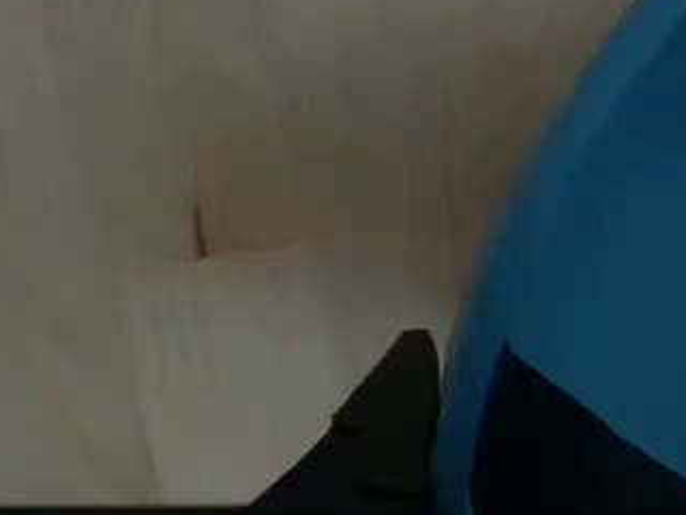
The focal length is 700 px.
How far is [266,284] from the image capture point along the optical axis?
139 mm

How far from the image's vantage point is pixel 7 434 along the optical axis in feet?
0.512

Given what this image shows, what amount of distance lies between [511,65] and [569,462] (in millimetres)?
79

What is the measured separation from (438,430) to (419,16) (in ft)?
0.250

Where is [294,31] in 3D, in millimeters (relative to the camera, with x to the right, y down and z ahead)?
(-8, -40, 124)

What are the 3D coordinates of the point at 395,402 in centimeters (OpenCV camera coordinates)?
(0.6, 1.6, 7.8)

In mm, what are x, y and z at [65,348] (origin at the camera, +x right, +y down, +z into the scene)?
(-58, 19, 148)

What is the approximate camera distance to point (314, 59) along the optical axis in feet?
0.411

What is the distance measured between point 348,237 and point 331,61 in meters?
0.033

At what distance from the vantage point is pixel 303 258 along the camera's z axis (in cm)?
13.7

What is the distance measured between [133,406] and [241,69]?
0.074m

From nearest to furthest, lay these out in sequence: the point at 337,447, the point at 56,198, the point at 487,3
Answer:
the point at 337,447 → the point at 487,3 → the point at 56,198

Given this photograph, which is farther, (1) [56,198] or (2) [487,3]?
(1) [56,198]

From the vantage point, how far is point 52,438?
0.155 m

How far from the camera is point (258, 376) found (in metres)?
0.145

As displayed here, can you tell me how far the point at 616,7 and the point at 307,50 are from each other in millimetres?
54

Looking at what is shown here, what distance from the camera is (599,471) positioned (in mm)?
62

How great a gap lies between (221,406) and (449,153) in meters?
0.070

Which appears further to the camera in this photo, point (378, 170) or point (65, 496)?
point (65, 496)

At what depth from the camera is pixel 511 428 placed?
72 millimetres

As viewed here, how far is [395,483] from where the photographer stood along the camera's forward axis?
0.061 metres

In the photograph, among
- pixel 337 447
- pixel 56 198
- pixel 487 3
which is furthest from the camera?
pixel 56 198

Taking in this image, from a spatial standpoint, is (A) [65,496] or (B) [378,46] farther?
(A) [65,496]
